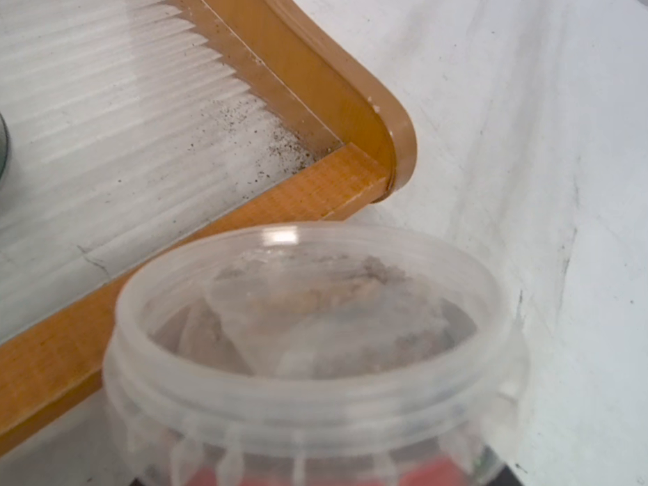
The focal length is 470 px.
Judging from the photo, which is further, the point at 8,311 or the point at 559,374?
the point at 559,374

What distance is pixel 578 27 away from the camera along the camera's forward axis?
277 millimetres

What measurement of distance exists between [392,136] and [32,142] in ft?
0.38

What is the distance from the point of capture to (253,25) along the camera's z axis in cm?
16.9

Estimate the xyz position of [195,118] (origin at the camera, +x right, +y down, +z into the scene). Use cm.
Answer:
(-4.7, -4.3, 16.6)

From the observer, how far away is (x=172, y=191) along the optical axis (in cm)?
14.8

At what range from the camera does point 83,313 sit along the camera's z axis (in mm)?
108

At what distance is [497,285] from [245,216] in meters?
0.09

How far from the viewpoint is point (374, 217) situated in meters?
0.17

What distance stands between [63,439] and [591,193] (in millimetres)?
209

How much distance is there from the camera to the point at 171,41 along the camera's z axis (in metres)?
0.18

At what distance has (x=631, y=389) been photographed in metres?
0.16

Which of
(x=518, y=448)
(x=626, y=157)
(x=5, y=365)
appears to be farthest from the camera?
(x=626, y=157)

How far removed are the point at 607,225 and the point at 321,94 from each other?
12.8 centimetres

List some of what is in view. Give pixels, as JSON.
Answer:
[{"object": "red cup", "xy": [308, 344]}]

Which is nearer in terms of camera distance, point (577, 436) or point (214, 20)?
point (577, 436)

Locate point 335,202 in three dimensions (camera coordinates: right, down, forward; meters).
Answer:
(0.003, -0.012, 0.140)

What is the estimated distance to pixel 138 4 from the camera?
0.19 m
